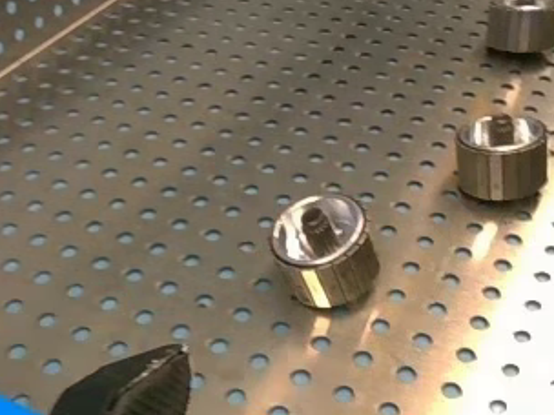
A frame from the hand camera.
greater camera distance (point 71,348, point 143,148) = point 143,148
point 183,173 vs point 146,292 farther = point 183,173
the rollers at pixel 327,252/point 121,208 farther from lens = point 121,208
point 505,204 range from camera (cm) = 28.7
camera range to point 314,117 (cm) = 33.8
